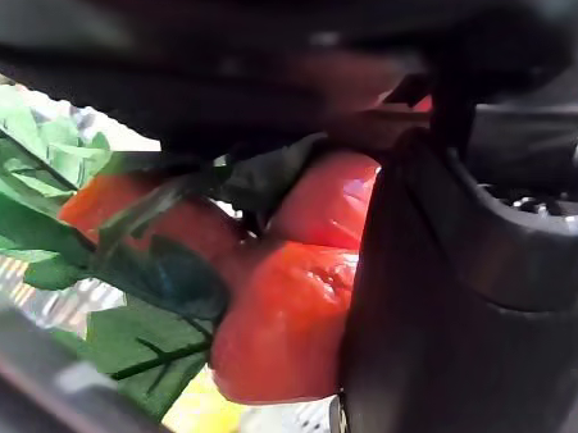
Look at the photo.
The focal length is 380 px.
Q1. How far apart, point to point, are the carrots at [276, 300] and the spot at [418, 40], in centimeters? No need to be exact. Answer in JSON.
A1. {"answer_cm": 5}

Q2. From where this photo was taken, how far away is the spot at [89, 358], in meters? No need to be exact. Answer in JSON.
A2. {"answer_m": 0.11}

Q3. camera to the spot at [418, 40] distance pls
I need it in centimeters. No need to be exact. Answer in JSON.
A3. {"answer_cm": 5}

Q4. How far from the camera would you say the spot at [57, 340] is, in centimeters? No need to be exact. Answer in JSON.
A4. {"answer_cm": 11}

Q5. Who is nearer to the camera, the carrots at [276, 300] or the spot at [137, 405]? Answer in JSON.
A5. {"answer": "carrots at [276, 300]"}

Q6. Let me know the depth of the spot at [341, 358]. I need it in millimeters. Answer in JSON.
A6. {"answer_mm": 76}

